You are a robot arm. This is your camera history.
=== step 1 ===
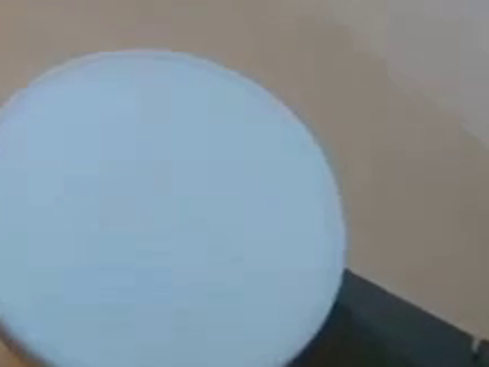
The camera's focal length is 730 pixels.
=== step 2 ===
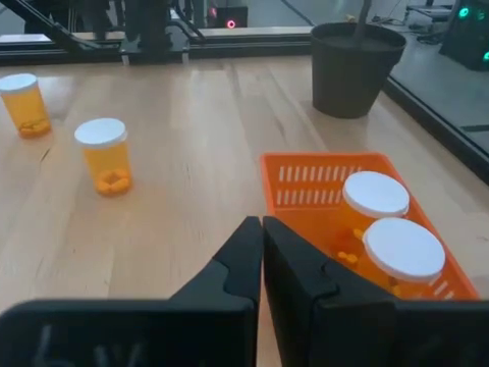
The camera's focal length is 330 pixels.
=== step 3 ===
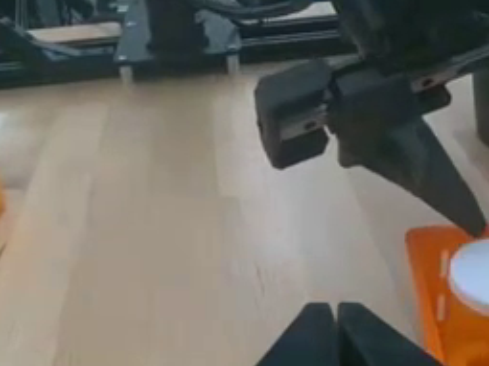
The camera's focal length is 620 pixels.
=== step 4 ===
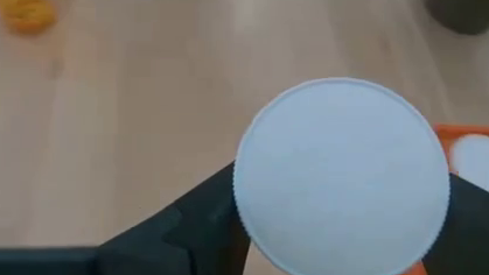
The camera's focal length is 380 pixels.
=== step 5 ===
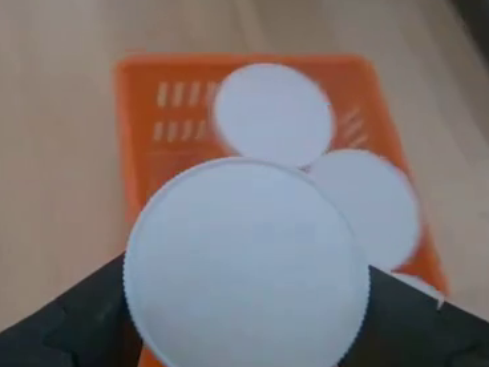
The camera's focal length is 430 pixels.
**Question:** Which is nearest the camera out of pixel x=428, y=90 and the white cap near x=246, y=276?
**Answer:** The white cap near x=246, y=276

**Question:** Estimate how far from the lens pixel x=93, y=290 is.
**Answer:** Roughly 7.7cm

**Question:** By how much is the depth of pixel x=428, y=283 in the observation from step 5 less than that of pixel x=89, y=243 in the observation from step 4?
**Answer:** 9.0cm

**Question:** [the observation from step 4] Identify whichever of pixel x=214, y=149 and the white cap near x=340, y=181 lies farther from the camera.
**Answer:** Pixel x=214, y=149

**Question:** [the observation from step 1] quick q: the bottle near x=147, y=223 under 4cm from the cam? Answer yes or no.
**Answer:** No

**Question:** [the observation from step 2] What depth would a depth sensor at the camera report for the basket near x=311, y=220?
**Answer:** Roughly 30.8cm

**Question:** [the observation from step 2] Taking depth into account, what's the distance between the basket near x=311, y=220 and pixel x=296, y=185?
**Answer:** Roughly 3.5cm

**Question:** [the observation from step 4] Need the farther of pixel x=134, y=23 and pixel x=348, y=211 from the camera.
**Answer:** Pixel x=134, y=23

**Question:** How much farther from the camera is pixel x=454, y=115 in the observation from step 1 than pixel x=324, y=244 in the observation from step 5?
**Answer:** 11.7cm

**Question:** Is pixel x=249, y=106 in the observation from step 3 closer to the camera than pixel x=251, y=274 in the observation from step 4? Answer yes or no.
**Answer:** No

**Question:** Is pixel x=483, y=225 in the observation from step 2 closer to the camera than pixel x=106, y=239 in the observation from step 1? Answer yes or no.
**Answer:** No

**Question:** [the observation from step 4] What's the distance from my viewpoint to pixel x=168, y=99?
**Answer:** Roughly 30.2cm

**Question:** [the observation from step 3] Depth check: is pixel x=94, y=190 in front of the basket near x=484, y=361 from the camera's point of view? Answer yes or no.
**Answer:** No

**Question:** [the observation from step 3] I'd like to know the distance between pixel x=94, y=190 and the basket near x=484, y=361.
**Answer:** Roughly 30.0cm

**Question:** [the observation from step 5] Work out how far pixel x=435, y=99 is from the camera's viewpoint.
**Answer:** Roughly 27.9cm

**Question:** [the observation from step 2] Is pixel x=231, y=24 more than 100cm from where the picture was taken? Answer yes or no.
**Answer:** Yes

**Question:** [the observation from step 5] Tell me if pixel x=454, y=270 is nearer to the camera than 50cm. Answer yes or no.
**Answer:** Yes

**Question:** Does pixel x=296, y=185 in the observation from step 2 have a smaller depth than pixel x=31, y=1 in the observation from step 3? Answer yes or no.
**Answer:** Yes

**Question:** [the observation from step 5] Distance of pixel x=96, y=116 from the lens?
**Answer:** Roughly 21.1cm

